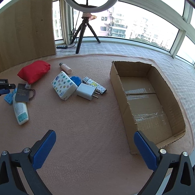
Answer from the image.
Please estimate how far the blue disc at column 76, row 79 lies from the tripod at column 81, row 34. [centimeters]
25.7
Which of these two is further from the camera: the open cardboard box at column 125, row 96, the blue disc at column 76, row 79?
blue disc
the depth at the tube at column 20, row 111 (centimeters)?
19.2
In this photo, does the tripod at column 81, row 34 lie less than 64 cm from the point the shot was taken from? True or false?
True.
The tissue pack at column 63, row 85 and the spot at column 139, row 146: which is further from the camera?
tissue pack at column 63, row 85
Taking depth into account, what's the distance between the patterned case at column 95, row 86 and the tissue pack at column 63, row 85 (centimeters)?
9.2
